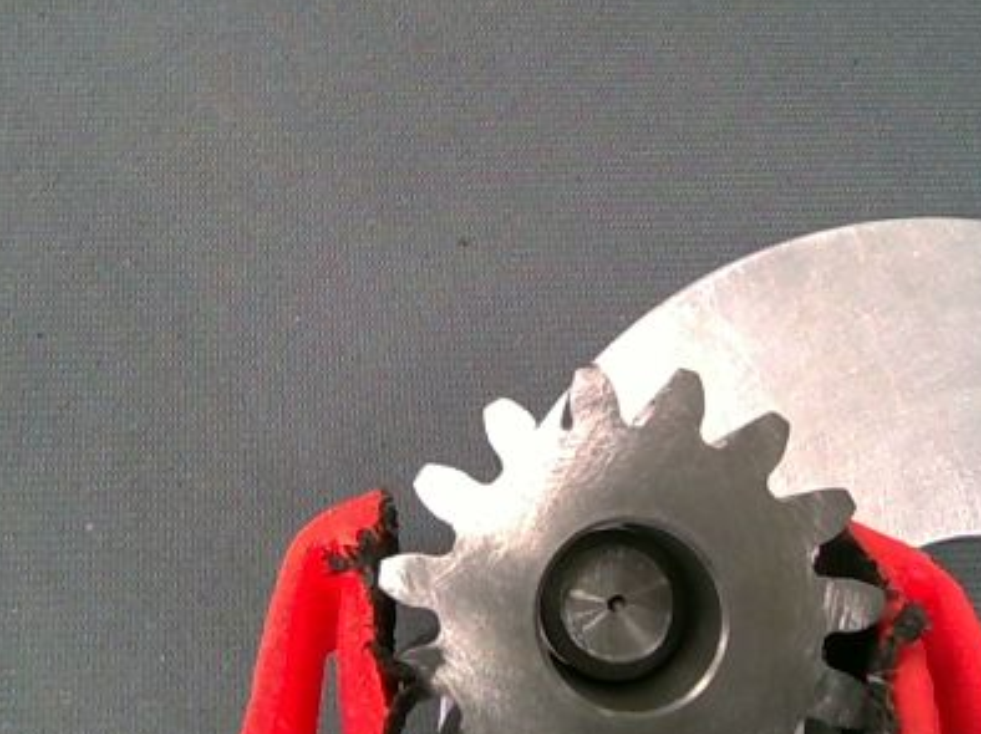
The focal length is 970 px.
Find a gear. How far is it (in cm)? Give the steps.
Location: (636, 613)
Opposite edges: (418, 674), (852, 582)
Apparent size = √((852 − 418)² + (674 − 582)²) = 444 px
True size ≈ 3.4 cm
Distance = focal length × true size / apparent size = 970 × 3.4 / 444 = 7.4 cm
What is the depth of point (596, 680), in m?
0.07
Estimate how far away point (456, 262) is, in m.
0.13
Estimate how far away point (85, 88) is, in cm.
13.7
